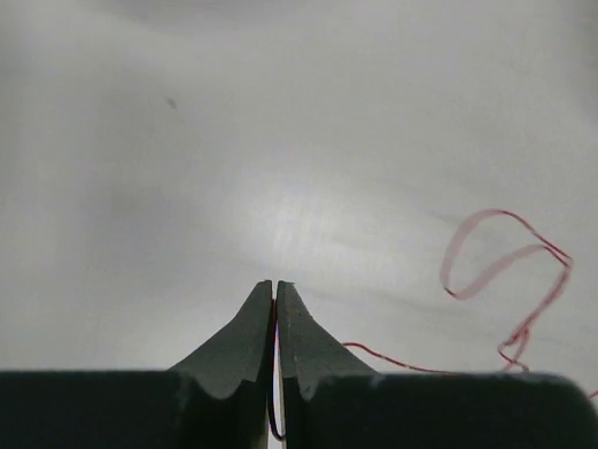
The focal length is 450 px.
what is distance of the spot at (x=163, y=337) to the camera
0.280 m
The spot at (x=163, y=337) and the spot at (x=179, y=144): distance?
0.121 m
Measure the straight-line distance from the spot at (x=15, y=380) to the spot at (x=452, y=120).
0.311 m
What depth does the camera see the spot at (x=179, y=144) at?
0.272 m
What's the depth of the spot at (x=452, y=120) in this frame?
0.306 m
